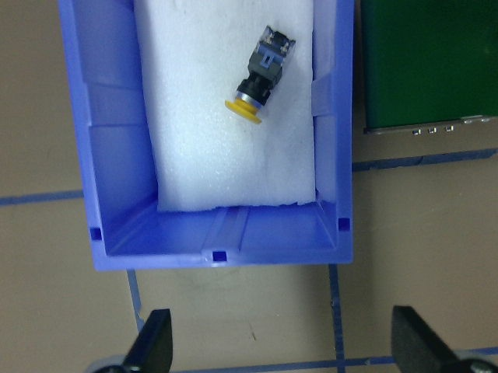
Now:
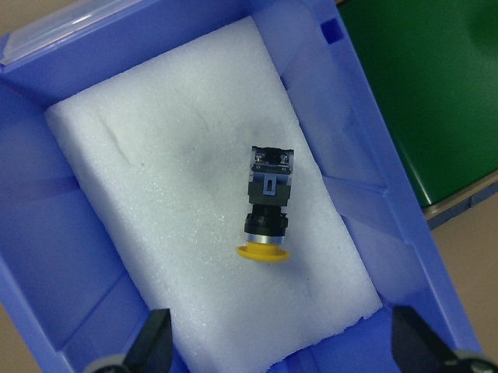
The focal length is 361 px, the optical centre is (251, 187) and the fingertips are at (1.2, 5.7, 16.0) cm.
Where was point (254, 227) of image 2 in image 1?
[244, 87]
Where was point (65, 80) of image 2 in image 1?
out of view
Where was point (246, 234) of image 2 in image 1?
[236, 92]
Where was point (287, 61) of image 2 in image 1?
out of view
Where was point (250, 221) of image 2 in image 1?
[243, 83]
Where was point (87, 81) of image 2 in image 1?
out of view
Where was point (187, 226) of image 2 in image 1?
[198, 74]
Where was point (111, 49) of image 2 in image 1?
out of view
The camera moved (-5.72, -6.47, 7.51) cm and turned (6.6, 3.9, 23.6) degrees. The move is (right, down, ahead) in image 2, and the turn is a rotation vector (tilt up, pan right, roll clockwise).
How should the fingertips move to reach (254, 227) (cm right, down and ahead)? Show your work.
Same point in image 1: (244, 87)
Lens distortion: small
Corrected for the turn = (244, 87) rotated by (-6.6, -3.9, -23.6) degrees = (190, 145)
Disparity in y = 145 - 227 = -82 px
Pixels from centre = 145 - 187 = -42 px
Depth = (focal length × move down - pixels from centre × move ahead) / disparity = (361 × (-6.47) - (-42) × 7.51) / (-82) = (-2335.67 - (-315.42)) / (-82) = -2020.25 / (-82) = 24.6 cm
Right of the camera = (x - centre x) × depth / focal length = (254 - 251) × 24.6 / 361 = 0.2 cm
Down from the camera = (y - centre y) × depth / focal length = (227 - 187) × 24.6 / 361 = 2.7 cm
Offset = (right, down, depth) - fingertips = (0.2, 2.7, 24.6) - (1.2, 5.7, 16.0) = (-1.0, -3.0, 8.6) cm
Between the fingers? no
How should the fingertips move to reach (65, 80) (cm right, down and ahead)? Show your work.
Same point in image 1: out of view, so can't triangulate
Estimated depth ≈ 24.6 cm
Right of the camera = (x - centre x) × depth / focal length = (65 - 251) × 24.6 / 361 = -12.7 cm
Down from the camera = (y - centre y) × depth / focal length = (80 - 187) × 24.6 / 361 = -7.3 cm
Offset = (right, down, depth) - fingertips = (-12.7, -7.3, 24.6) - (1.2, 5.7, 16.0) = (-13.9, -13.0, 8.6) cm
Between the fingers? no
